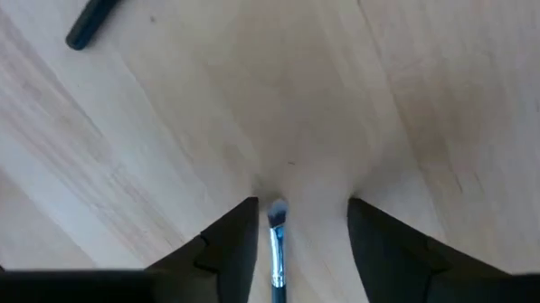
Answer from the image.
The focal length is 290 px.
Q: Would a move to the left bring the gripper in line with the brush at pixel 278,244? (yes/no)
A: Yes
